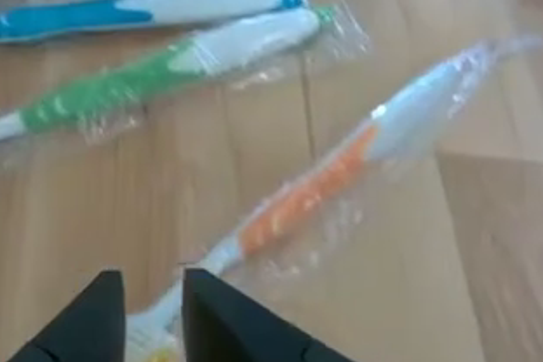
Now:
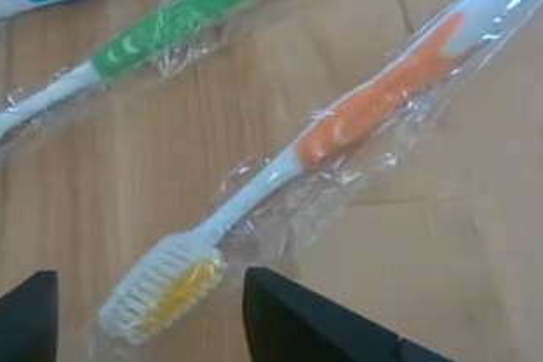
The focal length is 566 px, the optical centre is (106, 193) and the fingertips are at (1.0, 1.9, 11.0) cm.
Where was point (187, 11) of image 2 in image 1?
[119, 84]
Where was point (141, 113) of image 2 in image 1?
[59, 176]
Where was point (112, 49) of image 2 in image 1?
[42, 106]
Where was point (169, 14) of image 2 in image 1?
[102, 84]
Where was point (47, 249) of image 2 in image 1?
out of view
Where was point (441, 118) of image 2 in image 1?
[355, 229]
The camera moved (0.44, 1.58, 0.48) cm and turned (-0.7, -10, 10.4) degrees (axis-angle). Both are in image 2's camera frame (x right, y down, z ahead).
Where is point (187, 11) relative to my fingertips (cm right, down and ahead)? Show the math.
In image 1: (119, 84)
Lens distortion: small
Corrected for the turn = (119, 84) rotated by (0.7, 10, -10.4) degrees = (198, 65)
Disparity in y = 65 - 11 = 54 px
Pixels from centre = 65 - 193 = -128 px
Depth = (focal length * move down - pixels from centre * move ahead) / disparity = (566 * 1.58 - (-128) * 0.48) / 54 = (894.28 - (-61.44)) / 54 = 955.72 / 54 = 17.7 cm
Right of the camera = (x - centre x) * depth / focal length = (187 - 106) * 17.7 / 566 = 2.5 cm
Down from the camera = (y - centre y) * depth / focal length = (11 - 193) * 17.7 / 566 = -5.7 cm
Offset = (right, down, depth) - fingertips = (2.5, -5.7, 17.7) - (1.0, 1.9, 11.0) = (1.5, -7.6, 6.7) cm
Between the fingers? no
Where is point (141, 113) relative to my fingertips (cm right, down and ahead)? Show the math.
In image 1: (59, 176)
Lens distortion: small
Corrected for the turn = (59, 176) rotated by (0.7, 10, -10.4) degrees = (155, 169)
Disparity in y = 169 - 113 = 56 px
Pixels from centre = 169 - 193 = -24 px
Depth = (focal length * move down - pixels from centre * move ahead) / disparity = (566 * 1.58 - (-24) * 0.48) / 56 = (894.28 - (-11.52)) / 56 = 905.8 / 56 = 16.2 cm
Right of the camera = (x - centre x) * depth / focal length = (141 - 106) * 16.2 / 566 = 1.0 cm
Down from the camera = (y - centre y) * depth / focal length = (113 - 193) * 16.2 / 566 = -2.3 cm
Offset = (right, down, depth) - fingertips = (1.0, -2.3, 16.2) - (1.0, 1.9, 11.0) = (0.0, -4.2, 5.2) cm
Between the fingers? no
